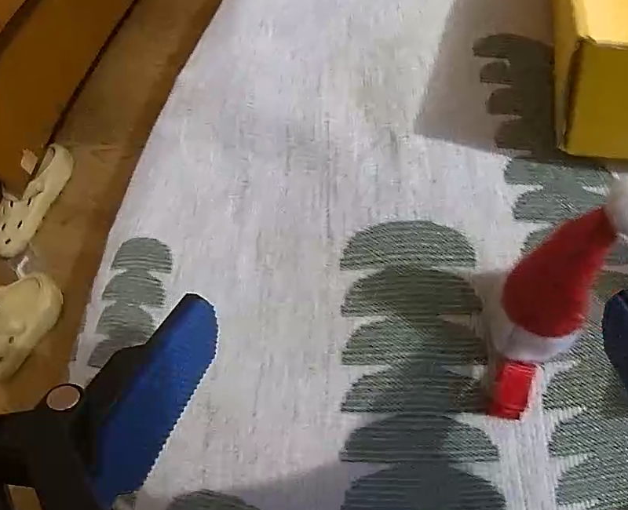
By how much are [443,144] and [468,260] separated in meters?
0.05

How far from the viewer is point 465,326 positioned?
0.492ft

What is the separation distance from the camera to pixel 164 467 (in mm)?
152

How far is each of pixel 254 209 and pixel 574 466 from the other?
150 mm

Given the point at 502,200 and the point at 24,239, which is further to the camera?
the point at 24,239

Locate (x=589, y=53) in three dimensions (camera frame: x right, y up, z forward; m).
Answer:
(0.081, 0.058, 0.118)

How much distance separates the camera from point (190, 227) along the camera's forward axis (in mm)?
206

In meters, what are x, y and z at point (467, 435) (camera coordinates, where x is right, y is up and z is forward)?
(0.044, -0.056, 0.136)

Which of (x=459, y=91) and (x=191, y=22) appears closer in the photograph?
(x=459, y=91)

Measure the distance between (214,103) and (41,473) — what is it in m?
0.21

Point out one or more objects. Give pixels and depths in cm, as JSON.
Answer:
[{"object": "Santa hat", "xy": [556, 288], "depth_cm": 11.1}]

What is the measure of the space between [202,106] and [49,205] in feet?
2.35

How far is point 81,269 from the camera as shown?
75.0cm

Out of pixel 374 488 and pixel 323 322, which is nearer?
pixel 374 488

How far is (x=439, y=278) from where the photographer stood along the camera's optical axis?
158 millimetres

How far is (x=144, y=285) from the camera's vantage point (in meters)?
0.20

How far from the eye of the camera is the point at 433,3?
0.696ft

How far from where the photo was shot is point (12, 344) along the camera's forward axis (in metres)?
0.68
